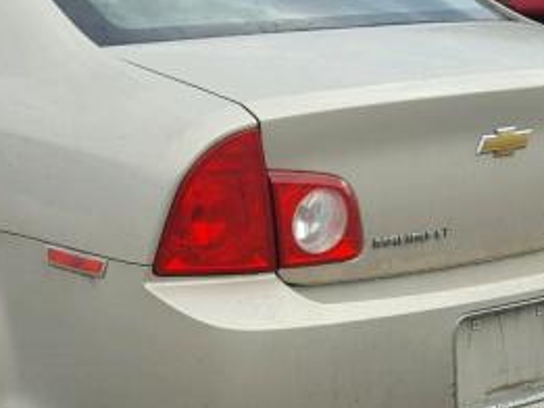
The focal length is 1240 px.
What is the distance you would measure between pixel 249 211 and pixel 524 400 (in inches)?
27.9

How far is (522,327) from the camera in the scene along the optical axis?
7.98 feet

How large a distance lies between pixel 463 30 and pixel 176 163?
3.40ft

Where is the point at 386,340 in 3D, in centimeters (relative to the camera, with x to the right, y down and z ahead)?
(20, 24, 222)

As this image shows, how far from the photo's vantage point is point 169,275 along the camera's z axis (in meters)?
2.12

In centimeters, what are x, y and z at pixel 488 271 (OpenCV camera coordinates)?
(41, 13, 241)

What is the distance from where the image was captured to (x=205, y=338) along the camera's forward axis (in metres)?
2.09

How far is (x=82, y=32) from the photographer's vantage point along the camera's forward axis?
98.1 inches

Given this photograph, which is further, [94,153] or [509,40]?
[509,40]

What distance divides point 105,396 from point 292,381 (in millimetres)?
339

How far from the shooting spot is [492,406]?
7.84ft

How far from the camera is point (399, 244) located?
228 centimetres

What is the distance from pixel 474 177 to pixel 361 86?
11.2 inches

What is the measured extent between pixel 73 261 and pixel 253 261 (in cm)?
32

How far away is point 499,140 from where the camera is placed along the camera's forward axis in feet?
7.85

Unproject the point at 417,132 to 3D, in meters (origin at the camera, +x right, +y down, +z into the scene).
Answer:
(0.26, -0.13, 2.29)

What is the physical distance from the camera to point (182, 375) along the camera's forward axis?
2.10 metres

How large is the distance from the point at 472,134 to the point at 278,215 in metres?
0.43

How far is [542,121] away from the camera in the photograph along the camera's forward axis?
8.11ft
